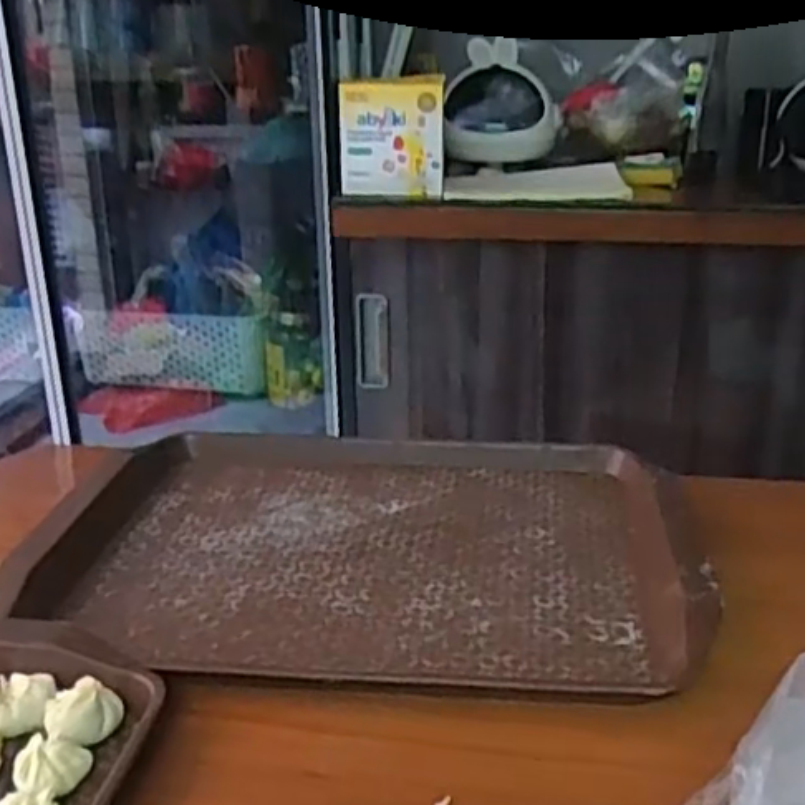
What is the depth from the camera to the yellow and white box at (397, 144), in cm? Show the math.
Edge pixels: (390, 79), (390, 198)
True size parallel to the image plane ≈ 16.3 cm
Size in the image = 198 - 79 = 119 px
Focal length ≈ 960 px
Distance = focal length · true size / size in the image = 960 · 16.3 / 119 = 131.5 cm
